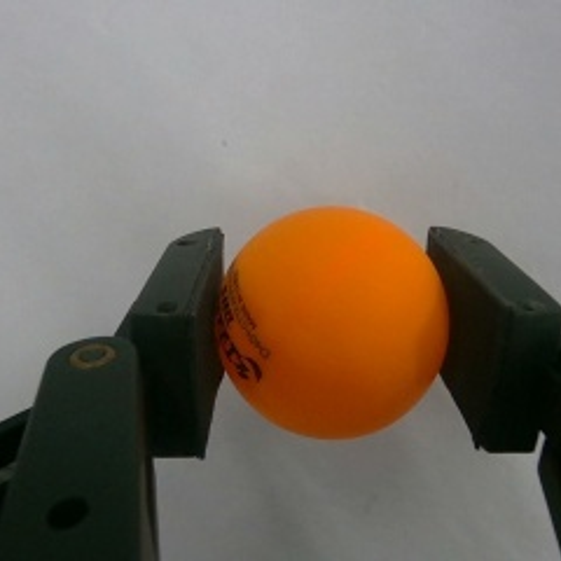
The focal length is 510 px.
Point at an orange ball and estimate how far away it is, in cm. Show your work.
Location: (333, 309)
Endpoints: (331, 209), (331, 438)
Span in pixels = 438 - 209 = 229 px
Real span ~ 4.1 cm
Distance from the camera = focal length * real span / span in pixels = 510 * 4.1 / 229 = 9.1 cm
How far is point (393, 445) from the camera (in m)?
0.135
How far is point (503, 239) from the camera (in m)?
0.131
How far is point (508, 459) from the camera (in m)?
0.132
